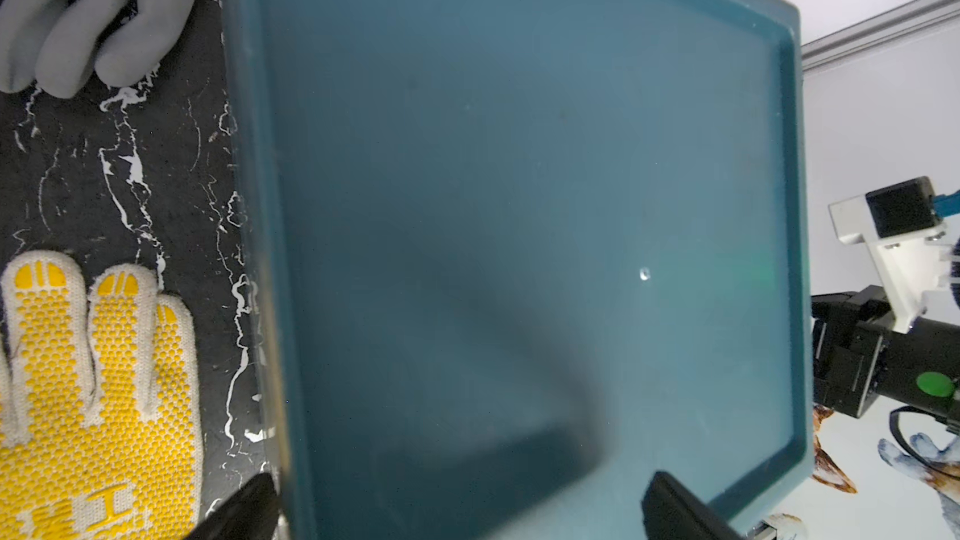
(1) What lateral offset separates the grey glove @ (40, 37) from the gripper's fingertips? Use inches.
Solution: 8.4 inches to the left
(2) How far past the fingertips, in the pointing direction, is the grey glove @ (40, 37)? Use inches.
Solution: 6.3 inches
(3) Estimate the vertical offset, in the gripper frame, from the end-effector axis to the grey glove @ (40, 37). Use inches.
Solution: 4.0 inches up
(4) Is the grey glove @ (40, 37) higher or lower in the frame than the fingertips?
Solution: higher
